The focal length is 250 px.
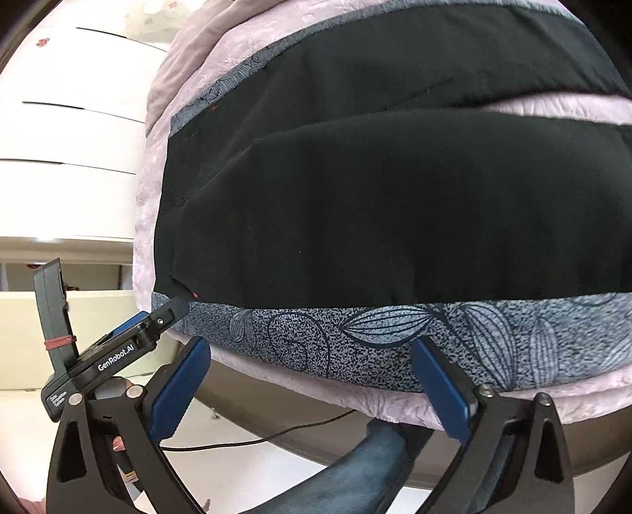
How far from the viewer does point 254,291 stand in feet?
0.583

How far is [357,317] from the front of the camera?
0.128m

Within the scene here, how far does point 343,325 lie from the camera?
13.2 centimetres

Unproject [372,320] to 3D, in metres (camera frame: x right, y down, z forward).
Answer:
(0.030, 0.033, 0.123)

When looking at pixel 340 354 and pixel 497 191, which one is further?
pixel 340 354

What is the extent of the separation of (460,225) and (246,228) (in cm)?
14.6

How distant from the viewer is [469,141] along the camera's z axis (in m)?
0.090

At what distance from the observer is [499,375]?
8.0 cm

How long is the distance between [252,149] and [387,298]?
135 millimetres

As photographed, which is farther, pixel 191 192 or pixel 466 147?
pixel 191 192

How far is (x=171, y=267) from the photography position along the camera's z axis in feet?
0.972

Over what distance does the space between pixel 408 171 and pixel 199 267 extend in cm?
22.7

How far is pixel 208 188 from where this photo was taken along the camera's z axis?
0.776 feet

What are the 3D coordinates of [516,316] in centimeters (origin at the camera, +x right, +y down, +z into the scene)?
(9.1, 2.5, 8.1)

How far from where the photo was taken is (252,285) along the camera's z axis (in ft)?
0.587

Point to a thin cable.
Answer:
(252,442)

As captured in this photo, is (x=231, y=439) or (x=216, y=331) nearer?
(x=216, y=331)

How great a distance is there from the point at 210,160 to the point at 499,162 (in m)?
0.292
